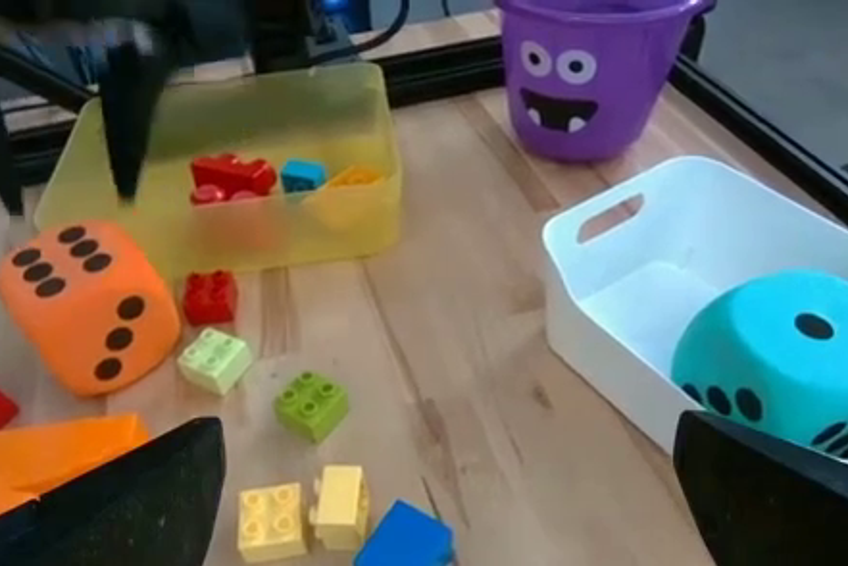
1. Which vertical edge of the picture, right or left, is furthest from the teal die at (800, 362)?
left
2. In a horizontally flipped copy of this photo, is the blue block at (402, 559) to the left or right of the teal die at (800, 362)?
right
